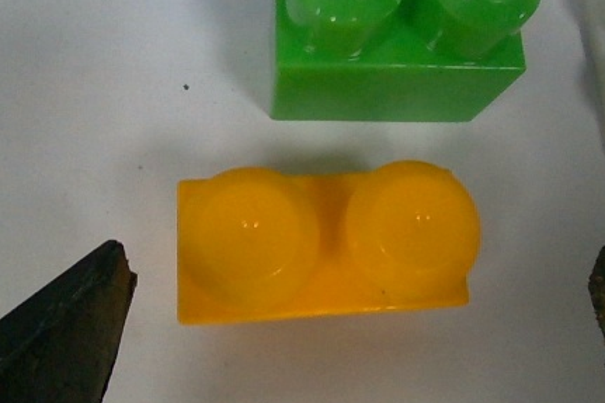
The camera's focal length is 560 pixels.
### Tell me which way, left or right, the TCP should go for the orange-yellow block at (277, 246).
Left.

